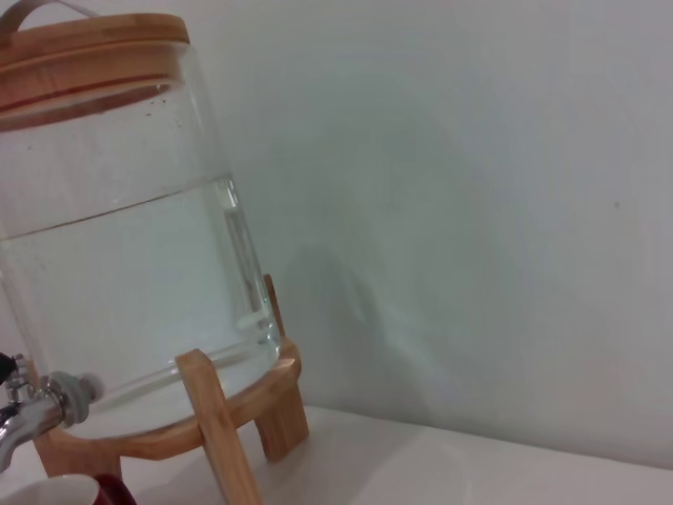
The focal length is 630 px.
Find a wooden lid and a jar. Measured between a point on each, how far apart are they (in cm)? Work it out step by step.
Wooden lid: at (74, 68), depth ≈ 32.2 cm
Jar: at (129, 267), depth ≈ 35.1 cm
Difference in the image plane ≈ 10.2 cm
Depth difference = 35.1 - 32.2 = 2.9 cm
Total distance = √(difference in the image plane² + depth difference²) = √(10.2² + 2.9²) = 10.6 cm
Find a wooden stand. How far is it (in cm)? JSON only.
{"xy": [271, 402], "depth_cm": 38.6}
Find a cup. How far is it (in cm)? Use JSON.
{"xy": [76, 484], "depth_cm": 36.8}
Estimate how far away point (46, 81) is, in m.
0.32
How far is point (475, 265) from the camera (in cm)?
42.9
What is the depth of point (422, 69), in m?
0.41
